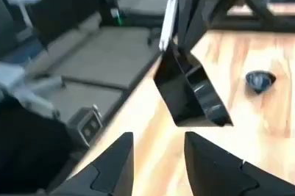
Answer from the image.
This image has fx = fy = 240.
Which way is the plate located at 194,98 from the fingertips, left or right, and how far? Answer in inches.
Right by 1.3 in
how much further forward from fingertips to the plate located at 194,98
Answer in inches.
~3.7 in
